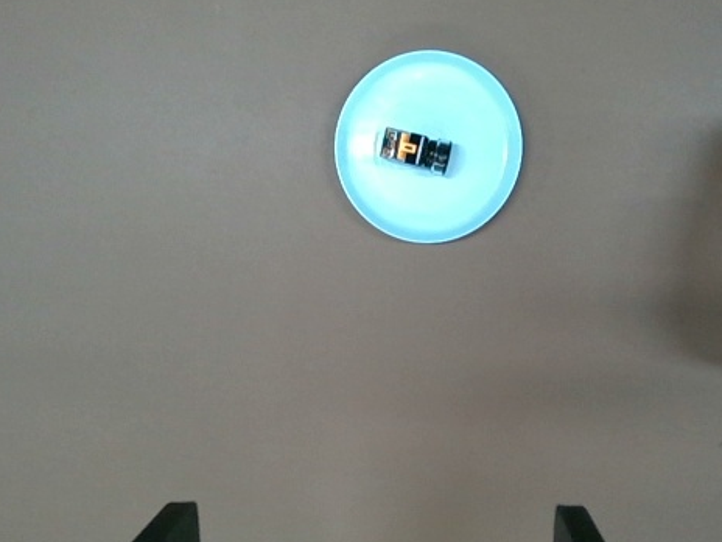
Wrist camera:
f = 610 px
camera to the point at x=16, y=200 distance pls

Approximately 678 millimetres.

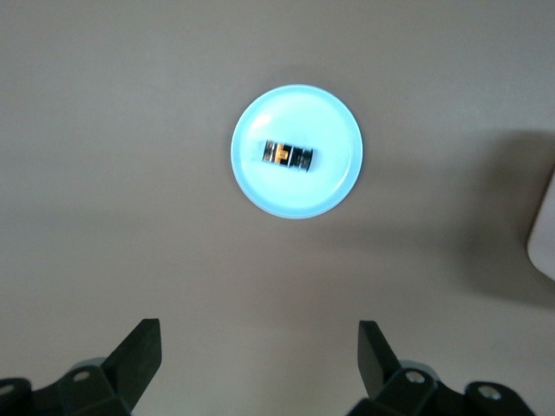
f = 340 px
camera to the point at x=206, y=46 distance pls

Approximately 465 millimetres.

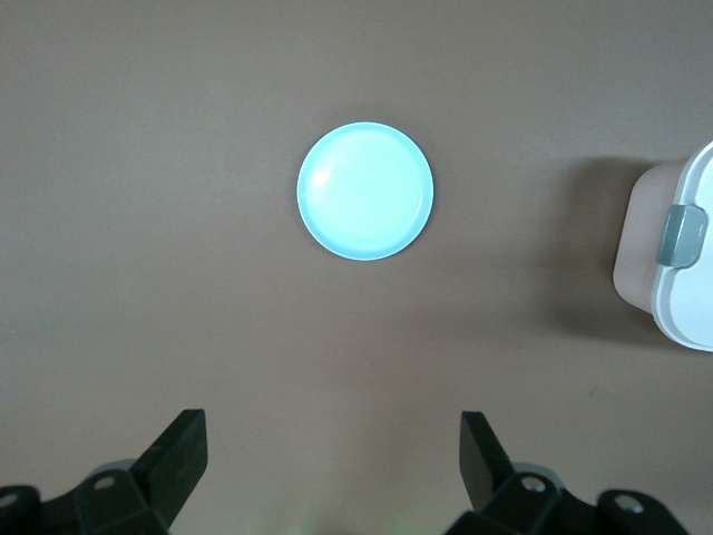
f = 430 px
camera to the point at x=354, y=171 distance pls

Approximately 594 millimetres.

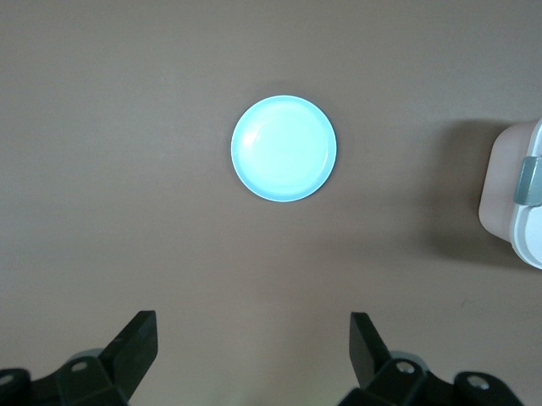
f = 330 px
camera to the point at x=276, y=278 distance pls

Approximately 633 millimetres.

